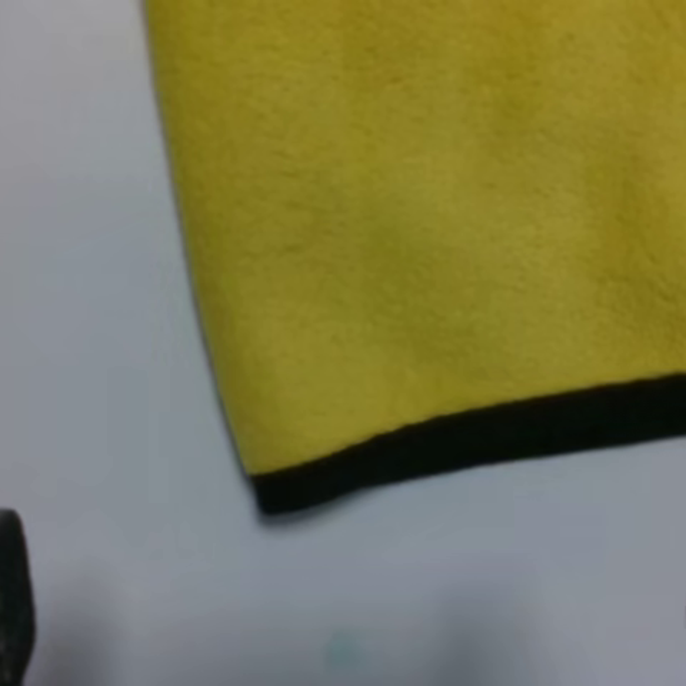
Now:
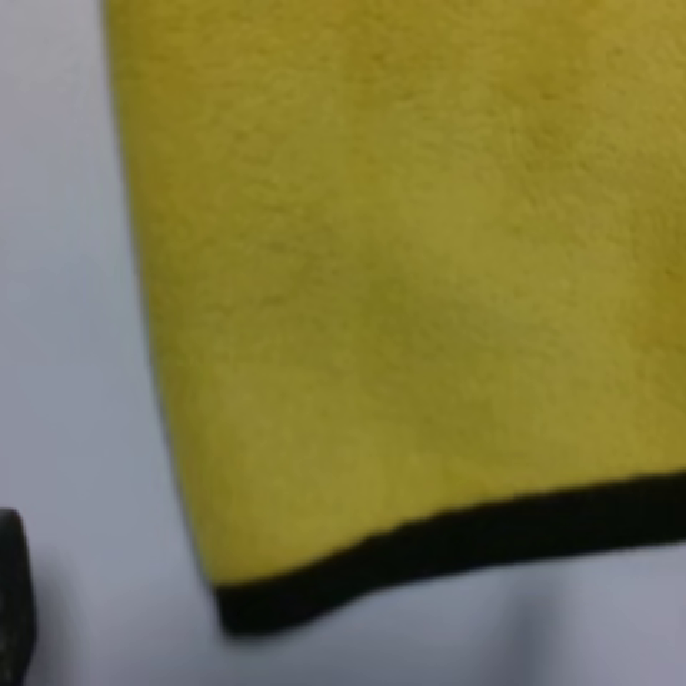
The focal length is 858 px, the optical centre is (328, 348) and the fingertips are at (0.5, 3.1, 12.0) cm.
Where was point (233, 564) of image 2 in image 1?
[266, 457]
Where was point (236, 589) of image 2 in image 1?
[269, 475]
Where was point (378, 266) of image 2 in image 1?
[376, 219]
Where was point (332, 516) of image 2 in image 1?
[344, 420]
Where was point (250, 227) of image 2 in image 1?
[271, 190]
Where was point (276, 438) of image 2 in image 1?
[298, 358]
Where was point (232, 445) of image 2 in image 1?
[263, 364]
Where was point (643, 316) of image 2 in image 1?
[598, 254]
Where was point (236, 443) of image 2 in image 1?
[266, 363]
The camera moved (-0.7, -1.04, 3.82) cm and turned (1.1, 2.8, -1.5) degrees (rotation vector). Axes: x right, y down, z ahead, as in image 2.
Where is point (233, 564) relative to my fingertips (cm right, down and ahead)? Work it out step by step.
Match in image 1: (266, 457)
Lens distortion: small
Corrected for the turn = (266, 457) rotated by (-1.1, -2.8, 1.5) degrees = (220, 472)
Parallax in y = 472 − 564 = -92 px
Pixels from centre = 472 − 348 = 124 px
Depth = (focal length × move down − pixels from centre × move ahead) / parallax = (858 × (-1.04) − 124 × 3.82) / (-92) = (-892.32 − 473.68) / (-92) = -1366 / (-92) = 14.8 cm
Right of the camera = (x − centre x) × depth / focal length = (233 − 328) × 14.8 / 858 = -1.6 cm
Down from the camera = (y − centre y) × depth / focal length = (564 − 348) × 14.8 / 858 = 3.7 cm
Offset = (right, down, depth) − fingertips = (-1.6, 3.7, 14.8) − (0.5, 3.1, 12.0) = (-2.1, 0.6, 2.8) cm
Between the fingers? no
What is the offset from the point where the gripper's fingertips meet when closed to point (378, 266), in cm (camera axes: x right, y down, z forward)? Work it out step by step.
Match in image 1: (376, 219)
Lens distortion: small
Corrected for the turn = (376, 219) rotated by (-1.1, -2.8, 1.5) degrees = (337, 237)
Parallax in x = 337 − 378 = -41 px
Pixels from centre = 337 − 328 = 9 px
Depth = (focal length × move right − pixels from centre × move ahead) / parallax = (858 × (-0.7) − 9 × 3.82) / (-41) = (-600.6 − 34.38) / (-41) = -634.98 / (-41) = 15.5 cm
Right of the camera = (x − centre x) × depth / focal length = (378 − 328) × 15.5 / 858 = 0.9 cm
Down from the camera = (y − centre y) × depth / focal length = (266 − 348) × 15.5 / 858 = -1.5 cm
Offset = (right, down, depth) − fingertips = (0.9, -1.5, 15.5) − (0.5, 3.1, 12.0) = (0.4, -4.6, 3.5) cm
Between the fingers? no
